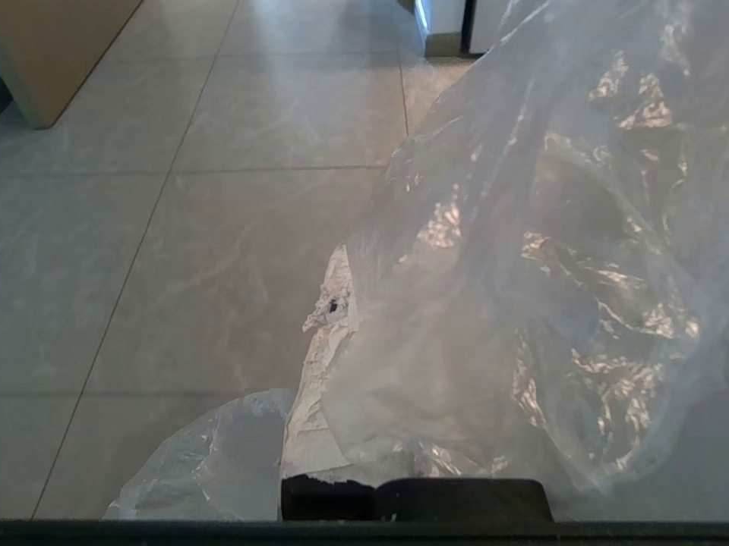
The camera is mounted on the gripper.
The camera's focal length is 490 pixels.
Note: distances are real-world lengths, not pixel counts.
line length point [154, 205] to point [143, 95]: 53.9 centimetres.
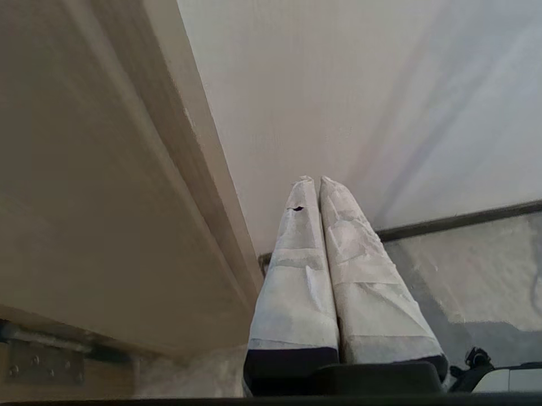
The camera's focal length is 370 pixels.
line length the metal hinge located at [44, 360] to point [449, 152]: 58.2 centimetres.
